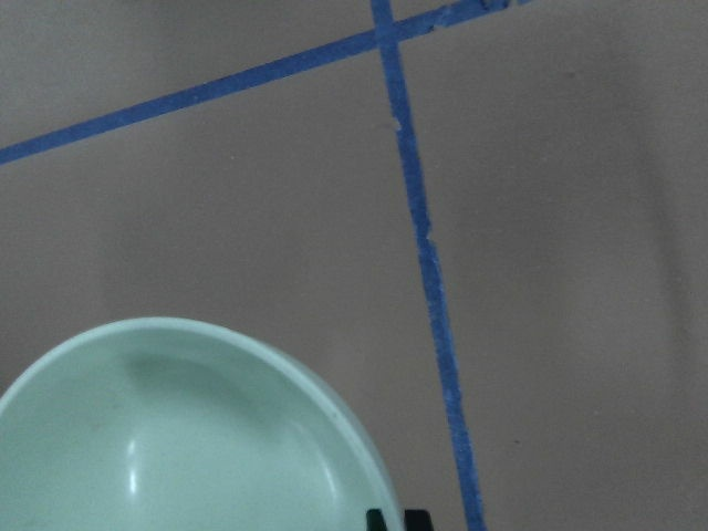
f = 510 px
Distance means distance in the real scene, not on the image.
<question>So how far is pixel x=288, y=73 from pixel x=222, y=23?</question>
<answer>About 0.049 m.</answer>
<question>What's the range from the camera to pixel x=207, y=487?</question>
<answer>About 0.193 m.</answer>
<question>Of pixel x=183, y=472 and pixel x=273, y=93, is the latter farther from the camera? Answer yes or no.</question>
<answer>Yes.</answer>
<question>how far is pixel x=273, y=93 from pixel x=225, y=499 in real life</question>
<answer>About 0.202 m.</answer>
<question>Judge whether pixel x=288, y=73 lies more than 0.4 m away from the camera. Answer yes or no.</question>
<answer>No.</answer>
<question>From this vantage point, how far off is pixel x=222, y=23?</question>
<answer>About 0.285 m.</answer>
